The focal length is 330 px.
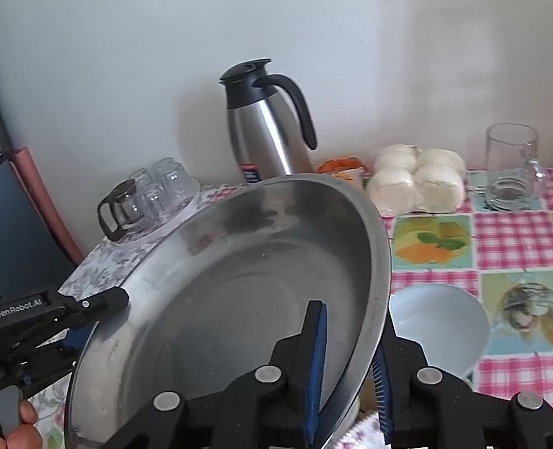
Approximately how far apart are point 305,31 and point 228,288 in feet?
1.701

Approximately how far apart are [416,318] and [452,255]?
132 mm

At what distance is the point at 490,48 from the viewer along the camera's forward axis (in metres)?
0.415

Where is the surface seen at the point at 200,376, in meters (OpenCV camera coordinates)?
(-0.048, 0.089, 0.180)

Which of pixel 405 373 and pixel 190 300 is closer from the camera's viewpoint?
pixel 405 373

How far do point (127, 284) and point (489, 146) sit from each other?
47.0 cm

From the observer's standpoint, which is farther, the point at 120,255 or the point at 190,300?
the point at 120,255

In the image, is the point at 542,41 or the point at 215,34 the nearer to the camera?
the point at 542,41

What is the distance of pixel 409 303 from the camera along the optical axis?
1.015 ft

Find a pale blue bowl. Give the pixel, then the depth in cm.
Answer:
(439, 324), 28.8 cm

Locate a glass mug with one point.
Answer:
(512, 168)

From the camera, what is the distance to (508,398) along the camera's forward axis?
219mm

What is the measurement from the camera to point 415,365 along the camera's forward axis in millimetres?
78

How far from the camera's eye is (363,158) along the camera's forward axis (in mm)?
655

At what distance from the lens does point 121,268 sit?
67.1 centimetres

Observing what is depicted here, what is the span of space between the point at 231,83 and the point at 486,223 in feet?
1.466

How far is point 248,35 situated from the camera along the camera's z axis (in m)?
0.591

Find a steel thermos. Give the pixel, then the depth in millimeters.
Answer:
(267, 130), 525 millimeters

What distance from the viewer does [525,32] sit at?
1.198 feet

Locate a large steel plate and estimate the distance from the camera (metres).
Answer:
[229, 308], 0.205 metres

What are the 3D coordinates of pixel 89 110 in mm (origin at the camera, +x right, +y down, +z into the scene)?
(-631, -362, 924)
